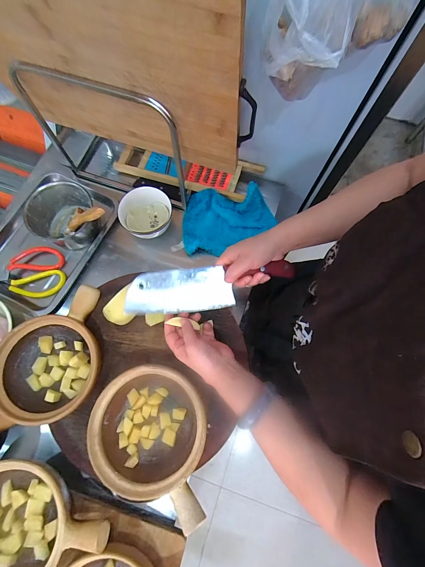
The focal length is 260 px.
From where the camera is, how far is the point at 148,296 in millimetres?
425

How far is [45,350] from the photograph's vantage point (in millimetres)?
474

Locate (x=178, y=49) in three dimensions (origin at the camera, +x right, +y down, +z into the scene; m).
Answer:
(-0.038, -0.258, 0.289)

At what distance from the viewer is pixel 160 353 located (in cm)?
49.1

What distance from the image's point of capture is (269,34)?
296 millimetres

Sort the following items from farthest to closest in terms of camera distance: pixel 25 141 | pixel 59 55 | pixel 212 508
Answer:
pixel 212 508, pixel 25 141, pixel 59 55

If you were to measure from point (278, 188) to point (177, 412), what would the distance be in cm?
55.7

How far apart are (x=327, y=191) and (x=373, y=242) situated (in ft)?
1.536

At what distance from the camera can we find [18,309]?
53.7cm

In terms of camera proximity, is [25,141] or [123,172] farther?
[25,141]

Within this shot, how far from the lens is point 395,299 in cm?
19.3

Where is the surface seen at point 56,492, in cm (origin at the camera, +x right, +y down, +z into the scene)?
(-23.0, 31.0, 38.8)

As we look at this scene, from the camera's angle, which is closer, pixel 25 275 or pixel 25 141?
pixel 25 275

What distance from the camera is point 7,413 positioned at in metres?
0.401

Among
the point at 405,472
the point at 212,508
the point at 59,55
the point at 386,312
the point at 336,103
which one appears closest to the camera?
the point at 405,472

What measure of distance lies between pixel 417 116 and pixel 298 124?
5.757ft

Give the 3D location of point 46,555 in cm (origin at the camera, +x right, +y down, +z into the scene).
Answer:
(-24.9, 40.6, 39.2)

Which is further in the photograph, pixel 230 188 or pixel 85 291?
pixel 230 188

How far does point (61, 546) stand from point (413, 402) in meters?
0.494

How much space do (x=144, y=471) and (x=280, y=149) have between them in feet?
2.173

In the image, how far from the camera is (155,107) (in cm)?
39.5

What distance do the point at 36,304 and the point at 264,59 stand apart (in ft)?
1.946

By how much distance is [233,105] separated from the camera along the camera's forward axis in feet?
1.132
